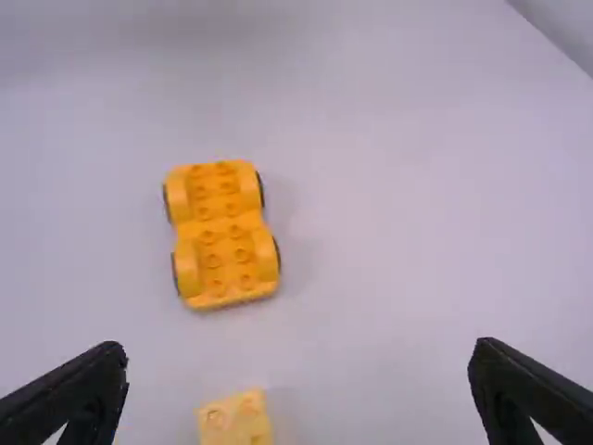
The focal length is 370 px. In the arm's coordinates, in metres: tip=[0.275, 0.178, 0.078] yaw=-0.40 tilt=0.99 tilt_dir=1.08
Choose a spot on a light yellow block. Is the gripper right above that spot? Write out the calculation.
Light yellow block: at (236, 420)
Going straight down, the gripper lands at: (271, 400)
Gap right in the image ~ -0.017 m
Gap up in the image ~ -0.011 m
Image right, in the arm's axes = (cos(yaw), sin(yaw)) = (cos(-0.40), sin(-0.40)) = (0.921, -0.389)
Image up, in the arm's axes = (-sin(yaw), cos(yaw)) = (0.389, 0.921)
Move = gap right * image right + gap up * image up = -0.017 * (0.921, -0.389) + (-0.011) * (0.389, 0.921) = (-0.020, -0.004) m
New position = tip + move = (0.275, 0.178) + (-0.020, -0.004) = (0.255, 0.174) m
Length of the move = sqrt((-0.020)**2 + (-0.004)**2) = 0.02040 m
Lined up (within 0.02 m)? 0.02040 >= 0.02, so no
